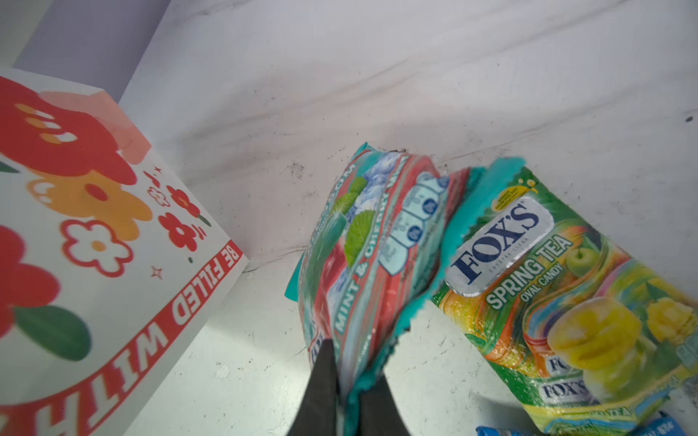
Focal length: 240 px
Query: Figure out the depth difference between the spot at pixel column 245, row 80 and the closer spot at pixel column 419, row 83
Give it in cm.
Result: Around 8.2 cm
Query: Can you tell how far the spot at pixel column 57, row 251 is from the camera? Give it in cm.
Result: Around 10.9 cm
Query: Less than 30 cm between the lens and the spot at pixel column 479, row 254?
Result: Yes
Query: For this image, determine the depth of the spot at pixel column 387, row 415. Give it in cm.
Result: Around 5.9 cm
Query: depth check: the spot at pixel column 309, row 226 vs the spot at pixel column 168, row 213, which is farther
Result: The spot at pixel column 309, row 226
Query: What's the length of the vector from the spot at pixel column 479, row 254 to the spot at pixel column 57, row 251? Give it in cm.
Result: Around 25.4 cm
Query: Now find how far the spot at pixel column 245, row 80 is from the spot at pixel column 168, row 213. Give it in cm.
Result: Around 24.3 cm
